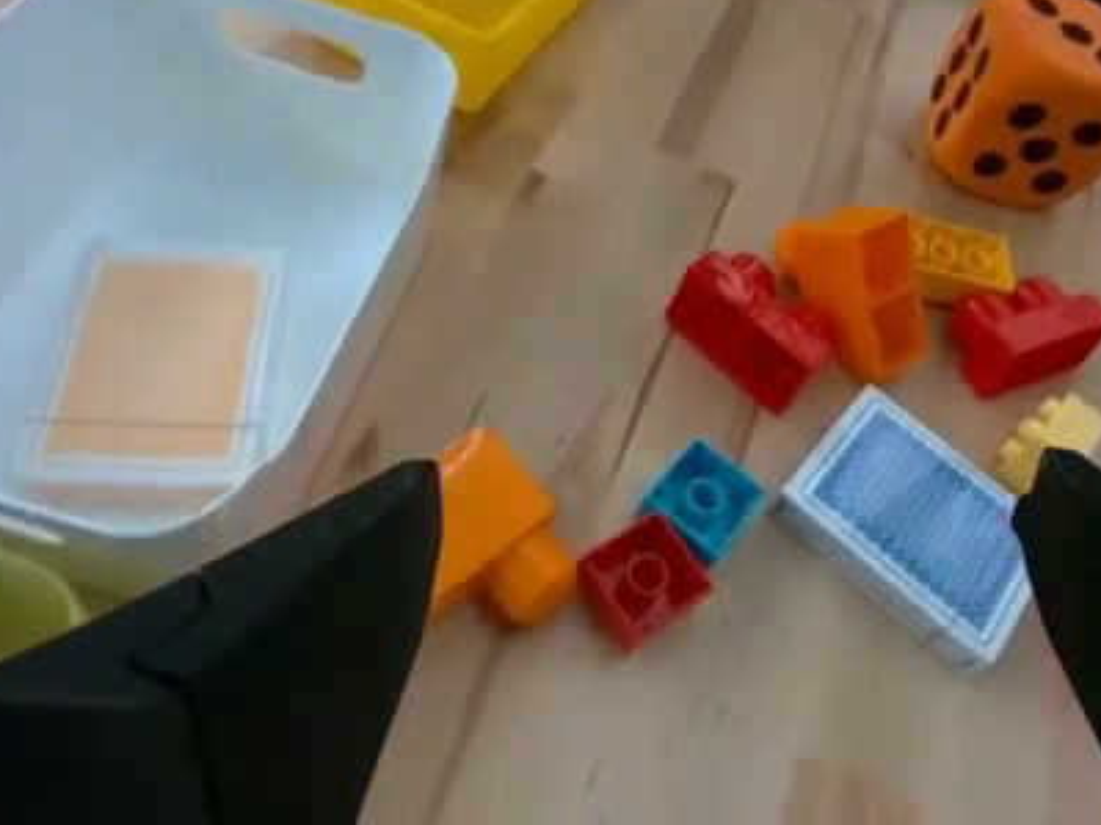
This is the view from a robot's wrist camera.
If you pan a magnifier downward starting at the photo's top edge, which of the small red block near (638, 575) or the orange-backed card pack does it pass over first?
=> The orange-backed card pack
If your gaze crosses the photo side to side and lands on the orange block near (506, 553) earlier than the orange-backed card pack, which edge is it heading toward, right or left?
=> Left
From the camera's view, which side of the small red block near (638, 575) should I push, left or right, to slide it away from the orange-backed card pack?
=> Left
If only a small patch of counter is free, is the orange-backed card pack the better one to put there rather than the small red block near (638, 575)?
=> No
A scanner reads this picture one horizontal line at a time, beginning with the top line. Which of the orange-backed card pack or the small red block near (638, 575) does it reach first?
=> The orange-backed card pack
